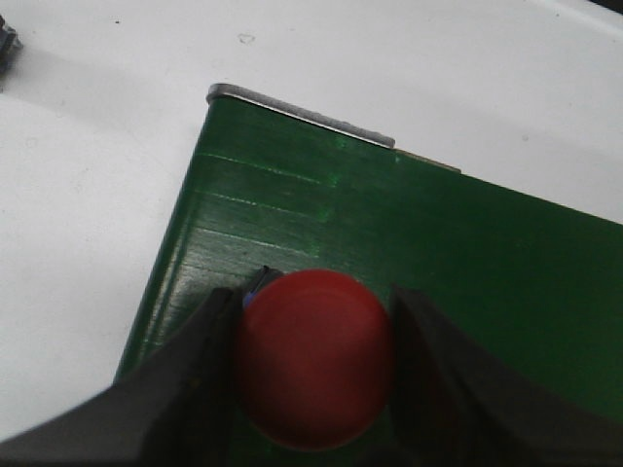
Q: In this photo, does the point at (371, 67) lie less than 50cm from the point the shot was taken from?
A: yes
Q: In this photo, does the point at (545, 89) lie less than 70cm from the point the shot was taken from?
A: yes
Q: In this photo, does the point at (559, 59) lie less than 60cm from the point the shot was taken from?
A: yes
